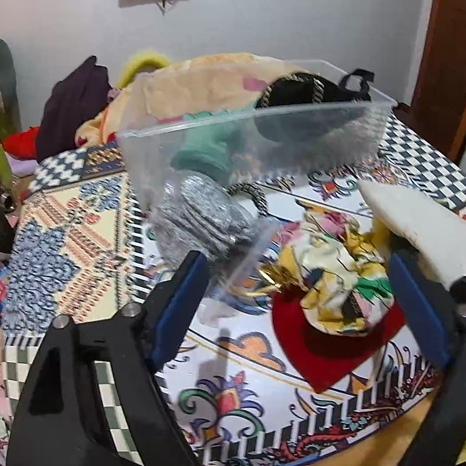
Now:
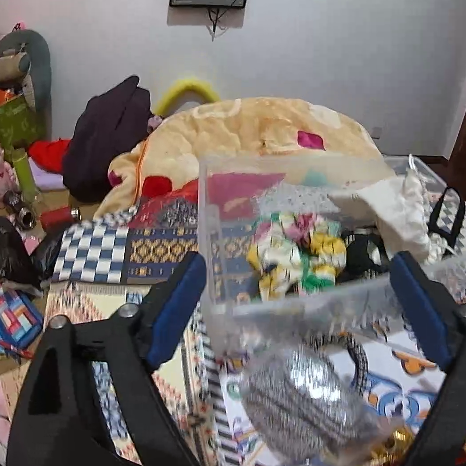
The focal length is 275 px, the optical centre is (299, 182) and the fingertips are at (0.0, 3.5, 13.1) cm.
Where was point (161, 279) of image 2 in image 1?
[108, 171]
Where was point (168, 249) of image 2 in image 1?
[115, 152]
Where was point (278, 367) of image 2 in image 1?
[176, 187]
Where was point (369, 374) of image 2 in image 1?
[270, 214]
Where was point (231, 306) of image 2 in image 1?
[137, 131]
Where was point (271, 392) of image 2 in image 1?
[170, 211]
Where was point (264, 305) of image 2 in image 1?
[160, 129]
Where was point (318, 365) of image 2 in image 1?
[207, 181]
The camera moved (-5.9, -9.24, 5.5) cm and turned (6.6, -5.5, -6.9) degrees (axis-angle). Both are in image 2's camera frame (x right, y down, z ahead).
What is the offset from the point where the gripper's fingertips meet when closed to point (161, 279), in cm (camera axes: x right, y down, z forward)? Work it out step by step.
In image 1: (108, 171)
Lens distortion: too large to triangulate
Depth by eye ≈ 21.0 cm
Right of the camera ≈ -12.2 cm
Down from the camera ≈ 8.6 cm
From the fingertips = (right, down, depth) - fingertips = (-12.2, 8.6, 21.0) - (0.0, 3.5, 13.1) = (-12.2, 5.1, 7.9) cm
Is that point where the fingertips would close? no
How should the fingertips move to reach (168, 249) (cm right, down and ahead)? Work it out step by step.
In image 1: (115, 152)
Lens distortion: too large to triangulate
Depth by eye ≈ 24.0 cm
Right of the camera ≈ -12.8 cm
Down from the camera ≈ 6.5 cm
From the fingertips = (right, down, depth) - fingertips = (-12.8, 6.5, 24.0) - (0.0, 3.5, 13.1) = (-12.8, 3.0, 10.9) cm
Is that point where the fingertips would close? no
